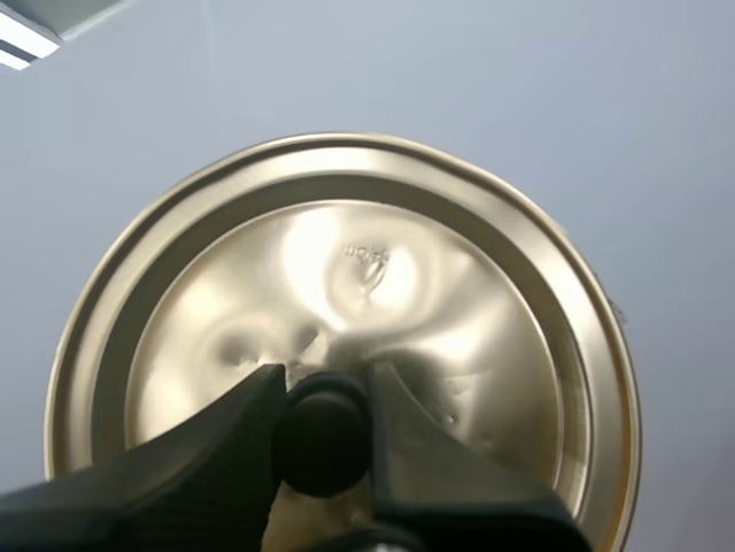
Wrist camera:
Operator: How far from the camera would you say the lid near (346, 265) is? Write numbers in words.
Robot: fourteen centimetres
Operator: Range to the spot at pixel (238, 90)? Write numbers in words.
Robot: thirty centimetres
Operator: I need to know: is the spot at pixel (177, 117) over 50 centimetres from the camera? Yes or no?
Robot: no
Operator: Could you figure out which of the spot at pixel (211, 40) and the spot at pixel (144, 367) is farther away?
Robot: the spot at pixel (211, 40)
